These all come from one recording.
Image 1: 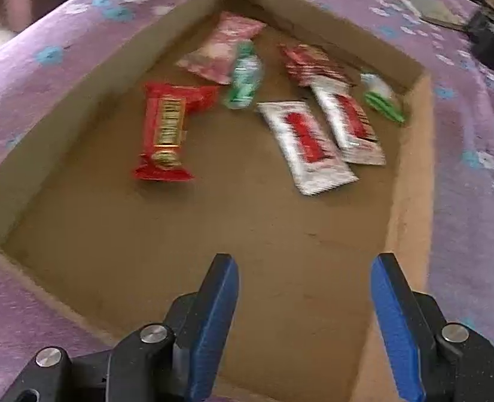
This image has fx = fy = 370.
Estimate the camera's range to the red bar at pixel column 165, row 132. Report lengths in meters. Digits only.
0.199
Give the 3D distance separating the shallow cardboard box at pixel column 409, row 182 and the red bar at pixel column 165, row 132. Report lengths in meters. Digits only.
0.166
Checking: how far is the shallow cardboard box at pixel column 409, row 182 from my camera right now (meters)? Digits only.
0.240
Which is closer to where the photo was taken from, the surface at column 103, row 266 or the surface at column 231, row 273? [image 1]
surface at column 231, row 273
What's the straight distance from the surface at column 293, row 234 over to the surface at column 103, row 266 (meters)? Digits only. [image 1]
0.107
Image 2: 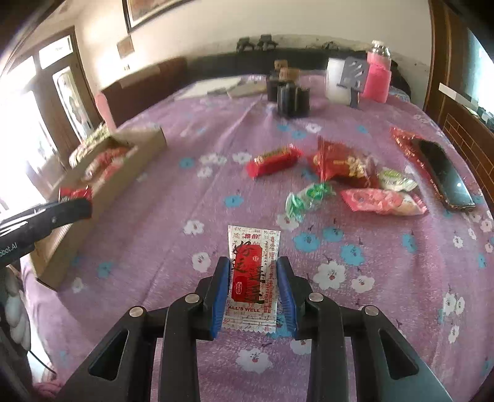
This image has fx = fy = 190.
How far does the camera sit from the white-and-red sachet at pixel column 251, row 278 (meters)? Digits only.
0.120
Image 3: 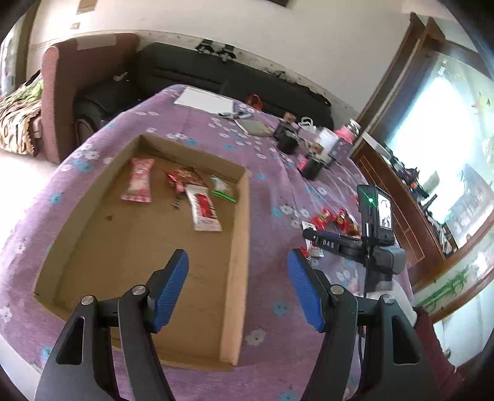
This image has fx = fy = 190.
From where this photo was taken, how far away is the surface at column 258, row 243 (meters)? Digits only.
0.286
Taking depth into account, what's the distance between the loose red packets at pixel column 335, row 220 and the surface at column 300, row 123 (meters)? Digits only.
1.315
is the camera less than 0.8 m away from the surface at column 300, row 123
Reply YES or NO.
NO
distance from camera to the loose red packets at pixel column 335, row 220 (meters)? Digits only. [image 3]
0.402
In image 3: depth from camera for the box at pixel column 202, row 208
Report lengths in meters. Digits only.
0.264
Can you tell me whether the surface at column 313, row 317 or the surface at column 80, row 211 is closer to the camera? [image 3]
surface at column 313, row 317
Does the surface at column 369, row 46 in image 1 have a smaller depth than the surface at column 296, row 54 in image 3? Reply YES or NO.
YES
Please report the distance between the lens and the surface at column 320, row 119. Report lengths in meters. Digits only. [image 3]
1.550
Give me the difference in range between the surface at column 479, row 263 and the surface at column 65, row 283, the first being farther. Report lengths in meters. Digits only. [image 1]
0.075
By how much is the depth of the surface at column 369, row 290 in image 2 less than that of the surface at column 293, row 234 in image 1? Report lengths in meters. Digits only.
0.091
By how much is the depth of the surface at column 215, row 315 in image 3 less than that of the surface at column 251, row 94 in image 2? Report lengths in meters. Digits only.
0.245
